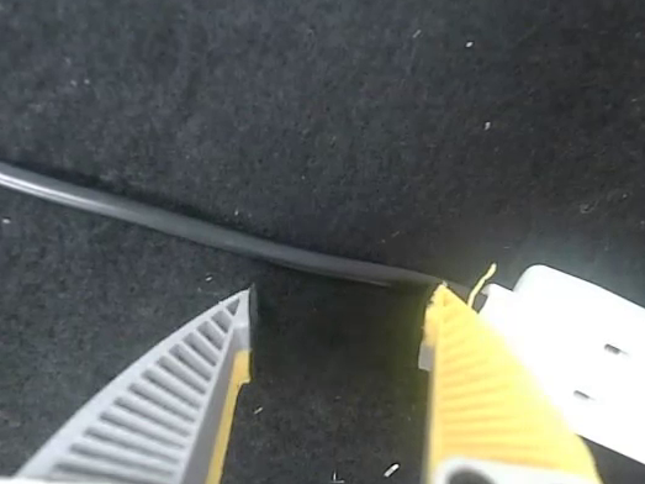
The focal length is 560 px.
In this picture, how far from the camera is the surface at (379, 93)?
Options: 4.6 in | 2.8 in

4.6 in

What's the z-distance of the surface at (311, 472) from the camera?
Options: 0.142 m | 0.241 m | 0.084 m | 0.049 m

0.142 m

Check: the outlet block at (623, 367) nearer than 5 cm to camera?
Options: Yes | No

No

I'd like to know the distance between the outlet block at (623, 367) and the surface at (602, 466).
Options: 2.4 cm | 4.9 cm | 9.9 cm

4.9 cm

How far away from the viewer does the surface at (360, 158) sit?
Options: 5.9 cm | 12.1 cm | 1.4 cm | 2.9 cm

12.1 cm

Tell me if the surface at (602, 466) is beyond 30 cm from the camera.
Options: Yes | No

No

